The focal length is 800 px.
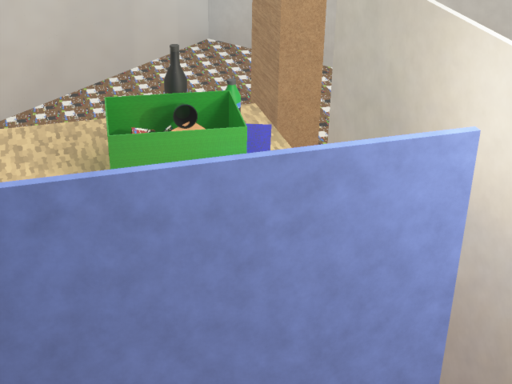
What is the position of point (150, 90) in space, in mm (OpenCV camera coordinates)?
(-718, -691, 5449)

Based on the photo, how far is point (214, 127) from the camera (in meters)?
2.627

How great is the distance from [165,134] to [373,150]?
931 millimetres

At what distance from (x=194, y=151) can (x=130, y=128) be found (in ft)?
1.128

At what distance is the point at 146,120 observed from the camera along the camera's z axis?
2568mm

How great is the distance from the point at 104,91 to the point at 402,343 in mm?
4045

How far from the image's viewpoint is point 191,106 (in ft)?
8.062

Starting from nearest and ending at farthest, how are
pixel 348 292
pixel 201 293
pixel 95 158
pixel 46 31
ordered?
pixel 201 293 → pixel 348 292 → pixel 95 158 → pixel 46 31

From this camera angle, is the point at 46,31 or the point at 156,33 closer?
the point at 46,31

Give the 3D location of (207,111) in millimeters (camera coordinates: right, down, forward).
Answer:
(-157, -261, 2595)

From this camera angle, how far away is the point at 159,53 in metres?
6.041

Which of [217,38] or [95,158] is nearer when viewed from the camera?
[95,158]

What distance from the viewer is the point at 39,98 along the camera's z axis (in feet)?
16.948

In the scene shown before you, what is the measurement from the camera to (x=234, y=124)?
99.51 inches

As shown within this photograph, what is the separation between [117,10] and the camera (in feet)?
18.146

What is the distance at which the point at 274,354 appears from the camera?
1.647 metres

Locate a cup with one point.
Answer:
(185, 115)

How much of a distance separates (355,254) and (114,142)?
939mm
